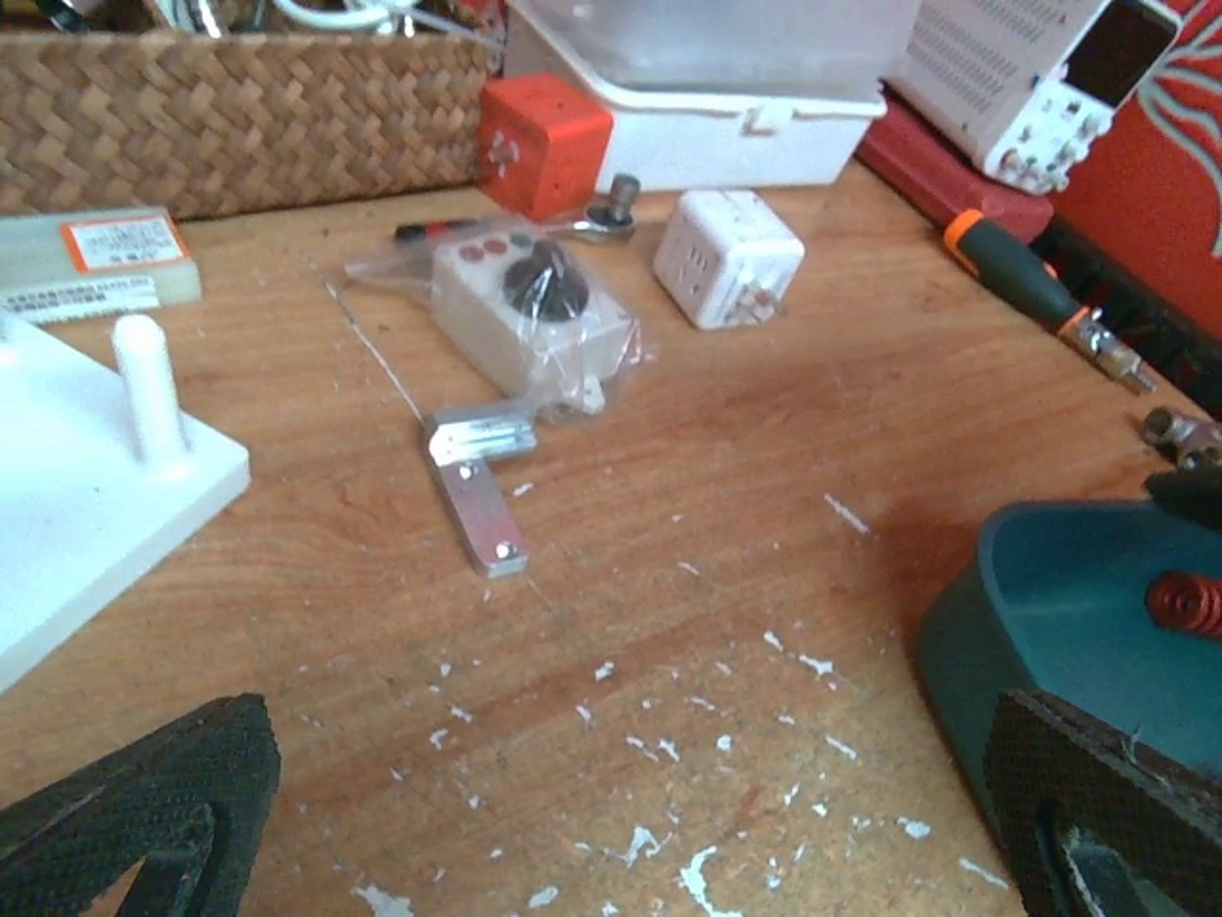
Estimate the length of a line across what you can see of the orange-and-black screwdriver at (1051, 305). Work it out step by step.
True size ~ 18.7 cm
Edges: (954, 222), (1151, 391)
Size in pixels = sqrt((1151 - 954)**2 + (391 - 222)**2) = 260 px
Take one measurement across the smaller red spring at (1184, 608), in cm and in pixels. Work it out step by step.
True size ~ 2.8 cm
Edges: (1180, 629), (1192, 573)
Size in pixels = sqrt((1192 - 1180)**2 + (629 - 573)**2) = 57 px
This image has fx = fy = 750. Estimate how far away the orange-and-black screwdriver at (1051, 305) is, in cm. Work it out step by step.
Depth = focal length * true size / size in pixels = 750 * 18.7 / 260 = 53.9 cm
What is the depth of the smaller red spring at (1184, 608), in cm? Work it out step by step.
Depth = focal length * true size / size in pixels = 750 * 2.8 / 57 = 36.8 cm
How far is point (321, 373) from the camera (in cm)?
32.1
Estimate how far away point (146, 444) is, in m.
0.243
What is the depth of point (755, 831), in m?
0.246
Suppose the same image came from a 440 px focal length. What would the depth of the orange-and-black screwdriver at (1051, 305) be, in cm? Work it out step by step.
Depth = focal length * true size / size in pixels = 440 * 18.7 / 260 = 31.6 cm
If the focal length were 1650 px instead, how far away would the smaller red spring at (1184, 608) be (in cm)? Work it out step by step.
Depth = focal length * true size / size in pixels = 1650 * 2.8 / 57 = 81.1 cm
